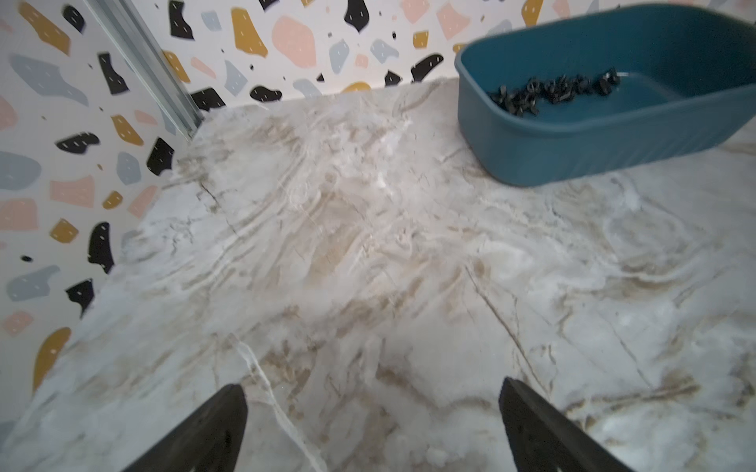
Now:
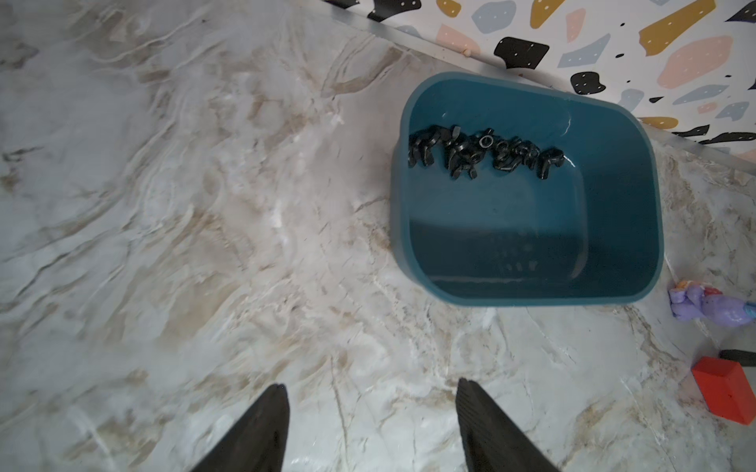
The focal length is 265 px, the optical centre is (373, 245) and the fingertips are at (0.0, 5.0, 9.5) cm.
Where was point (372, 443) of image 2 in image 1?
[560, 351]
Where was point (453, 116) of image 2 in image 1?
[494, 80]
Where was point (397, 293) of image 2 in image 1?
[510, 203]
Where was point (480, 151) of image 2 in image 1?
[531, 94]
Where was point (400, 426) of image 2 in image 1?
[589, 327]
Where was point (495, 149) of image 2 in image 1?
[545, 90]
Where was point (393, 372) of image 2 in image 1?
[545, 269]
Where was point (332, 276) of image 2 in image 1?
[440, 206]
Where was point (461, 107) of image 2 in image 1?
[496, 70]
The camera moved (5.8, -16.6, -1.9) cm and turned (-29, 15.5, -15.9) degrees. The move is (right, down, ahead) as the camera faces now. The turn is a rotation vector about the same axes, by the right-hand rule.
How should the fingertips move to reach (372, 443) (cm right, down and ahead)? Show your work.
In image 1: (560, 351)
Lens distortion: small
Without the rotation = (560, 351) rotated by (29, -15.5, 15.9) degrees = (445, 237)
Disparity in y = 237 - 443 = -206 px
Pixels from centre = 237 - 245 = -8 px
Depth = (focal length × move down - pixels from centre × move ahead) / disparity = (265 × (-16.6) - (-8) × (-1.9)) / (-206) = (-4399 - 15.2) / (-206) = -4414.2 / (-206) = 21.4 cm
Right of the camera ≈ 0.0 cm
Down from the camera ≈ 14.9 cm
From the fingertips = (right, down, depth) - fingertips = (0.0, 14.9, 21.4) - (0.0, 5.0, 9.5) = (0.0, 9.9, 11.9) cm
Would the fingertips close on that exact spot? no
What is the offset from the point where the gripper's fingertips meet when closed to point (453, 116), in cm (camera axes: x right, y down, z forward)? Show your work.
In image 1: (494, 80)
Lens distortion: small
Without the rotation = (494, 80) rotated by (29, -15.5, 15.9) degrees = (536, -104)
Disparity in y = -104 - 116 = -220 px
Pixels from centre = -104 - 245 = -349 px
Depth = (focal length × move down - pixels from centre × move ahead) / disparity = (265 × (-16.6) - (-349) × (-1.9)) / (-220) = (-4399 - 663.1) / (-220) = -5062.1 / (-220) = 23.0 cm
Right of the camera ≈ 6.9 cm
Down from the camera ≈ -10.5 cm
From the fingertips = (right, down, depth) - fingertips = (6.9, -10.5, 23.0) - (0.0, 5.0, 9.5) = (6.9, -15.5, 13.5) cm
Would the fingertips close on that exact spot? no
